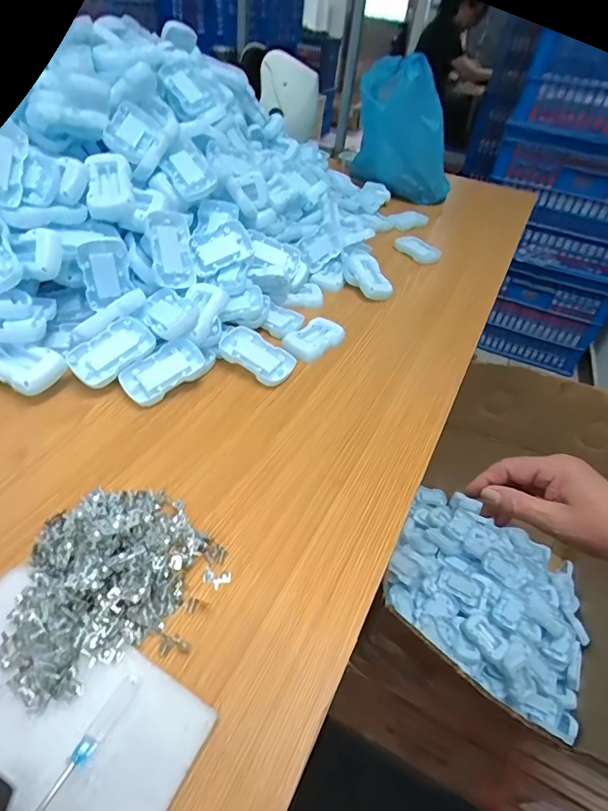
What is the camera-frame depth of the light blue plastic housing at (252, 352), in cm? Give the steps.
Edge pixels: (222, 336), (289, 376)
Physical span across the view ≈ 9.6 cm
Span in pixels = √((289 − 222)² + (376 − 336)²) = 78 px
Focal length ≈ 450 px
Distance from the camera = focal length × physical span ÷ span in pixels = 450 × 9.6 ÷ 78 = 55.4 cm
